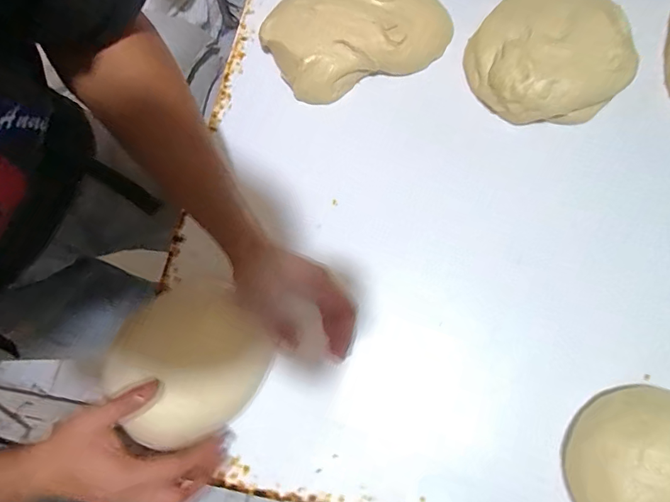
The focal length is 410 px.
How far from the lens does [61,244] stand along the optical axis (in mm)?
528

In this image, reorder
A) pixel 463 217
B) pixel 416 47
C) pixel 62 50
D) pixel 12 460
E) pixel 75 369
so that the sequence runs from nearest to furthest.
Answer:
1. pixel 62 50
2. pixel 12 460
3. pixel 416 47
4. pixel 463 217
5. pixel 75 369

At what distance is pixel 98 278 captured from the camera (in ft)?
2.06

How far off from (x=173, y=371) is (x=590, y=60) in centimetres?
57.6

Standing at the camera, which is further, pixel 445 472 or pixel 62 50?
pixel 445 472

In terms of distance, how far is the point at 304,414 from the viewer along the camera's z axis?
492mm

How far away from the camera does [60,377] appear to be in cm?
135.9

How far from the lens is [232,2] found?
5.043 feet

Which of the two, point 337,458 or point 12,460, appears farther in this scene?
point 337,458

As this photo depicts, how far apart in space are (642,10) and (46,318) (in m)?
0.95

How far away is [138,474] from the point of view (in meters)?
0.40

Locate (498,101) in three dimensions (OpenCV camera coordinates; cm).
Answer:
(20.9, -19.2, 50.4)

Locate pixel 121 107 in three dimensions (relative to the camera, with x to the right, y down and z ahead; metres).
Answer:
(-0.186, -0.128, 0.369)

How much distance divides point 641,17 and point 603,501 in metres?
0.66

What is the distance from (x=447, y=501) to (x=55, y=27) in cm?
55.7

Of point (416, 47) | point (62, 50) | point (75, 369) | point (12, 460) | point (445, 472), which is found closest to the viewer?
point (62, 50)

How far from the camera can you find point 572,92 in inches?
18.64

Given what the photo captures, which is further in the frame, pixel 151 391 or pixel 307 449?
pixel 307 449

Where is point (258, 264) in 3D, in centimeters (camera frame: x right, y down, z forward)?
(-7.8, 1.2, 44.0)

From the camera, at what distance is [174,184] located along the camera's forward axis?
0.41 meters

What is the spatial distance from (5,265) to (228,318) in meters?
0.24

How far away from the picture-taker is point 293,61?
54.1 cm

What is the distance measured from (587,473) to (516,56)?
1.532 feet
